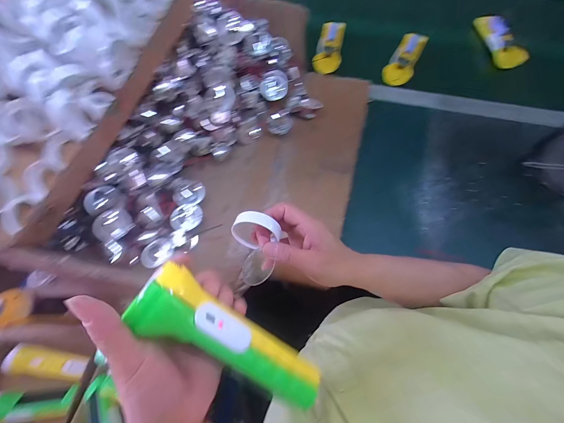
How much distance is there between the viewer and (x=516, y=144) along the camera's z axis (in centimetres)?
45.4

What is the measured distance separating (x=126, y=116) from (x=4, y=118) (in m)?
0.139

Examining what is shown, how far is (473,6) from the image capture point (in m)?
0.614

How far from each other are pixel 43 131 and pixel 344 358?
19.08 inches

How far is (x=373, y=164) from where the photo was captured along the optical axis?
64.2 cm

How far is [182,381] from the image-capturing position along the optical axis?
18.7 cm

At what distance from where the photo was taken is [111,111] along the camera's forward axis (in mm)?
338

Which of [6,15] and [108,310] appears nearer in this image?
[108,310]

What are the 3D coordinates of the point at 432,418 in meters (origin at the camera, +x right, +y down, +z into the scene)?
(0.109, 0.150, 0.185)

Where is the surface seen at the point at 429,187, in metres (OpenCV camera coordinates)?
(0.277, -0.046, 0.478)

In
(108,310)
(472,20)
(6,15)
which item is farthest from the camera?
(472,20)

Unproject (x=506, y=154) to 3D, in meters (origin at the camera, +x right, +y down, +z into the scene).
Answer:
(0.424, -0.108, 0.479)

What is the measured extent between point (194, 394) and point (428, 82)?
95.2cm

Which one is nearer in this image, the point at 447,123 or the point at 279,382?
the point at 279,382

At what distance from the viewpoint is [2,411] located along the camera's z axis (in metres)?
0.498

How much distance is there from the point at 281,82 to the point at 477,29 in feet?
1.649

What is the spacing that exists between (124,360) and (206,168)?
1.251ft

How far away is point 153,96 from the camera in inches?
15.72

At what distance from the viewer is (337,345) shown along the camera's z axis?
28.6 cm

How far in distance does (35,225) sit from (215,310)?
0.295m

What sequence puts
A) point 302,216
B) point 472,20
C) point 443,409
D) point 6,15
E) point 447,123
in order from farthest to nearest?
point 472,20 → point 447,123 → point 6,15 → point 302,216 → point 443,409

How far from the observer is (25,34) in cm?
32.9

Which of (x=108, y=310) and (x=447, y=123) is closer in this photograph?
(x=108, y=310)
